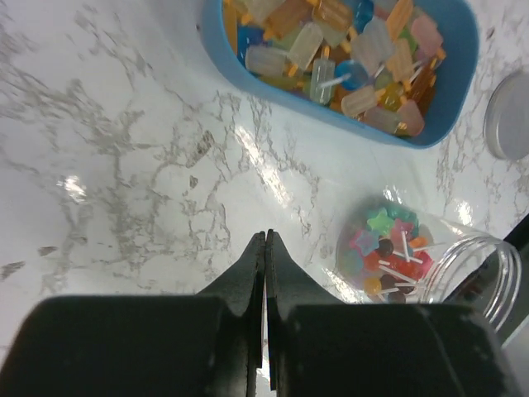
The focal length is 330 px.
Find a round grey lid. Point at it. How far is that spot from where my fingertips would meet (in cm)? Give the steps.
Where the fingertips would meet: pixel (265, 240), depth ≈ 14.9 cm
Round grey lid: pixel (507, 111), depth ≈ 30.8 cm
Ahead = object depth - fingertip depth = 30.8 - 14.9 = 15.9 cm
Right of the fingertips ≈ 23.1 cm
Down from the fingertips ≈ -10.4 cm
Total distance = √(ahead² + right² + down²) = √(15.9² + 23.1² + (-10.4)²) = 29.9 cm
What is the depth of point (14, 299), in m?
0.184
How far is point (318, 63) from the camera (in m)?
0.207
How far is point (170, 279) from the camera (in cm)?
22.1
